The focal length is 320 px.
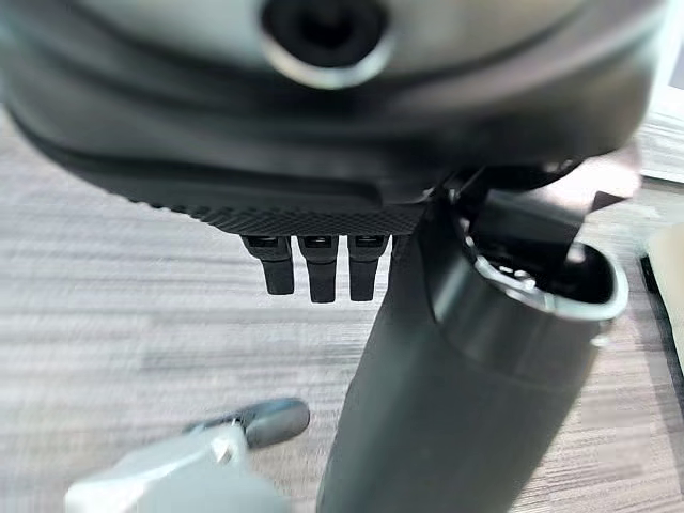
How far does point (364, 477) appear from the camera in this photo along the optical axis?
8.9 cm

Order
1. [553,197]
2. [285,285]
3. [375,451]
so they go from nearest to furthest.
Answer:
[553,197] → [375,451] → [285,285]

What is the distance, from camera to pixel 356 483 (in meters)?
0.092

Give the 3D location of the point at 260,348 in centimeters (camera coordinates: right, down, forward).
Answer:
(-17.0, 13.9, 56.3)

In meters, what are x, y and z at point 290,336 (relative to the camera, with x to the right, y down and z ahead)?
(-0.121, 0.120, 0.577)

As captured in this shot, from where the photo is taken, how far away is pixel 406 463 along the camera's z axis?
0.077 metres

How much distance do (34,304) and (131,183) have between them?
65.3 centimetres

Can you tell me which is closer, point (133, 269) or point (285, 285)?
point (285, 285)

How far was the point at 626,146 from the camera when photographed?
6.3 centimetres

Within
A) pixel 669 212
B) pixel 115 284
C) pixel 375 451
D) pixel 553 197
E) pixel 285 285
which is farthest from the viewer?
pixel 669 212

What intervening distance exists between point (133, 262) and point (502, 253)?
63.6 cm

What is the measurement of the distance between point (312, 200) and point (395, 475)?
69 millimetres

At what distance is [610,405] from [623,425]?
5.2 cm

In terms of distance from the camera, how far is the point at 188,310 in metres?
0.552

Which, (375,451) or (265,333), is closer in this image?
(375,451)

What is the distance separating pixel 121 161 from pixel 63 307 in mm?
635

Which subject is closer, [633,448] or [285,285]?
[285,285]

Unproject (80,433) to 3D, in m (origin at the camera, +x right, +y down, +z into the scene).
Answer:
(-0.417, 0.247, 0.484)

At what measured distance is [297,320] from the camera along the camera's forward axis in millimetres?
585

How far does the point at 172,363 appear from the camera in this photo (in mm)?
531

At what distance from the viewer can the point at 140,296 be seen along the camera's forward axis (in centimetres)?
54.2

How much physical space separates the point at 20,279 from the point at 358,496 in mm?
684

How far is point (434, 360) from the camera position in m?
0.065
